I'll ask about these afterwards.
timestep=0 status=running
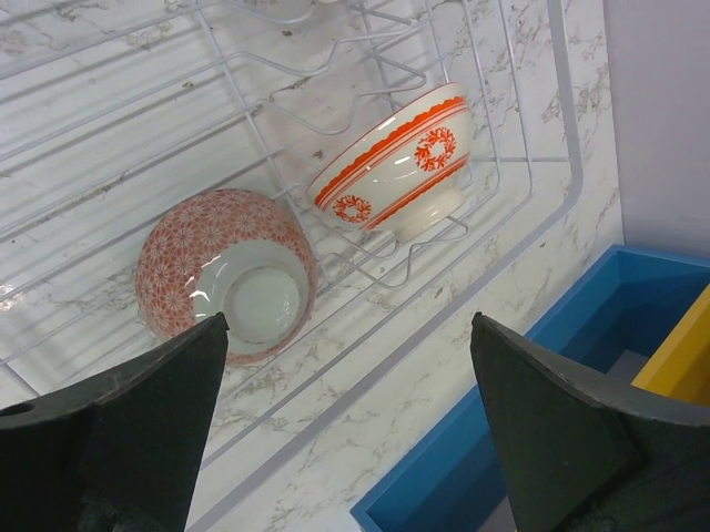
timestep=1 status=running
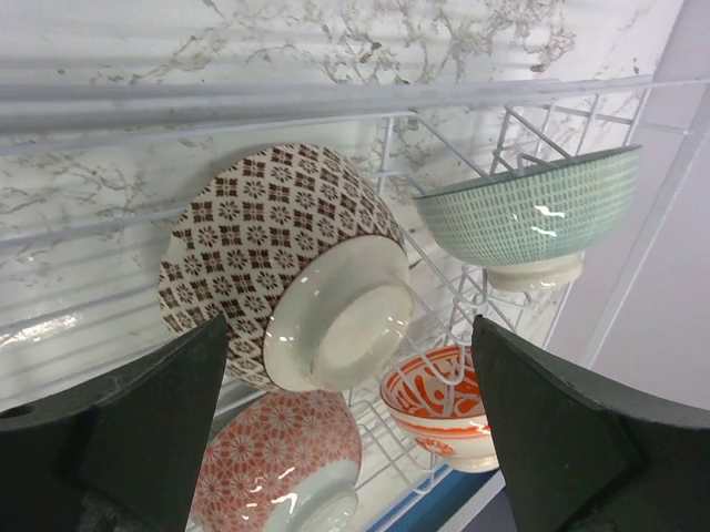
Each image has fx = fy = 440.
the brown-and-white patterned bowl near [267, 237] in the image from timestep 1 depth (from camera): 152 mm.
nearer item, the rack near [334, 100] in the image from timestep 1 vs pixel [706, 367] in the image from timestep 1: The rack near [334, 100] in the image from timestep 1.
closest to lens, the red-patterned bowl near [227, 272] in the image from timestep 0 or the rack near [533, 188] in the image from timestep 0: The red-patterned bowl.
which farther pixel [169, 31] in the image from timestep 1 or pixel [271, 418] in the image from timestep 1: Pixel [271, 418] in the image from timestep 1.
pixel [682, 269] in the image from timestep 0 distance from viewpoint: 553 mm.
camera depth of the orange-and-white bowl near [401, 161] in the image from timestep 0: 220 mm.
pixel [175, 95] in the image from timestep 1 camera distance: 167 mm.
